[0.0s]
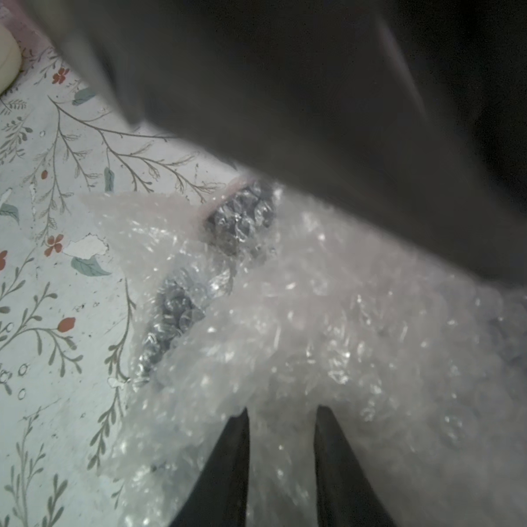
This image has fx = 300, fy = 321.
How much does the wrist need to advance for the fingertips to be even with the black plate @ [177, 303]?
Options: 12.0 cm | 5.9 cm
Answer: 5.9 cm
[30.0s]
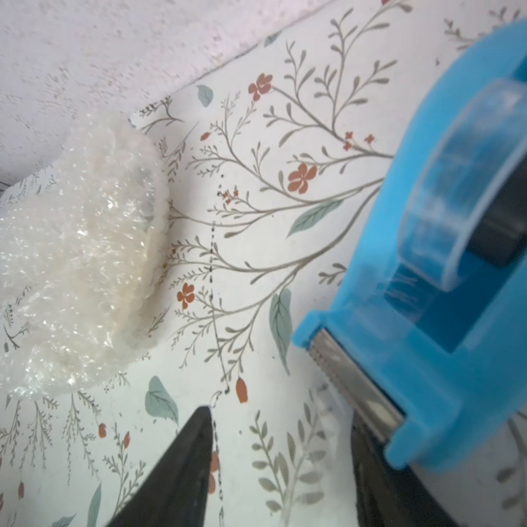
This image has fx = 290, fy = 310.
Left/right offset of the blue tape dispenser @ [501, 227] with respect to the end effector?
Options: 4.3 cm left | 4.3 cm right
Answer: 4.3 cm right
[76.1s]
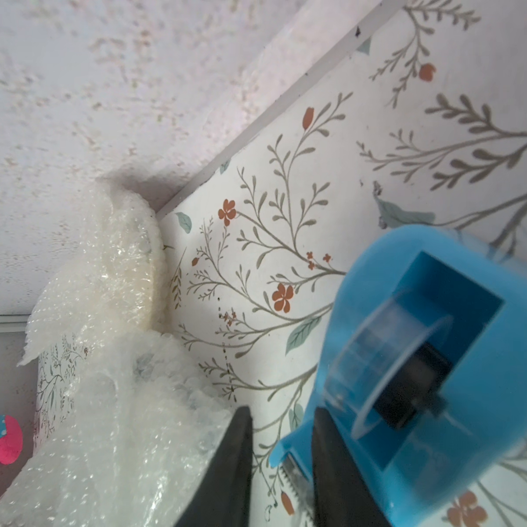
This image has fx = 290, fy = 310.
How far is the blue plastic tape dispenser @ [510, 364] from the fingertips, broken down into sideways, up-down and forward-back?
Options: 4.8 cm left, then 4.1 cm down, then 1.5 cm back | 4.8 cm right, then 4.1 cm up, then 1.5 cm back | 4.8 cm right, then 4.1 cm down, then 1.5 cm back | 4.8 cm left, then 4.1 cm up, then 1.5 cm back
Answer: 4.8 cm right, then 4.1 cm up, then 1.5 cm back
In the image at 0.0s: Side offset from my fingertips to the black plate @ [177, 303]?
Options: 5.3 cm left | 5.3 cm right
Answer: 5.3 cm left
